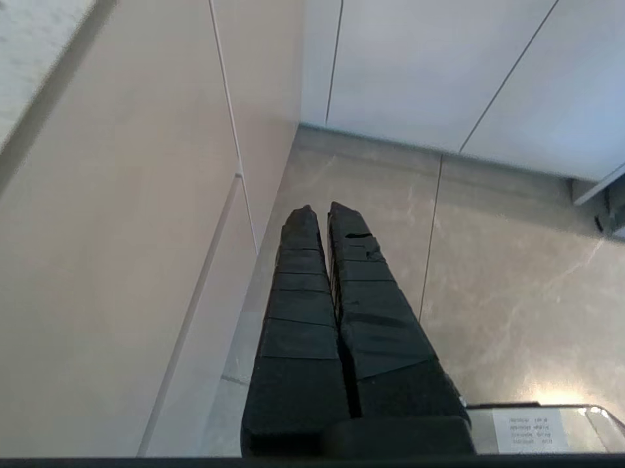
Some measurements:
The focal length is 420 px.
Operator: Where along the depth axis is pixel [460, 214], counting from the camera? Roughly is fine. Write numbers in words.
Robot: Forty-one inches
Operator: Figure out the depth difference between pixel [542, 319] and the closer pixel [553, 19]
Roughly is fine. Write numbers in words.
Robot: Eleven inches
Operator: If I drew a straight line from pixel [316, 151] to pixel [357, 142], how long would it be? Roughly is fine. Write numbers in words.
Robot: Four inches
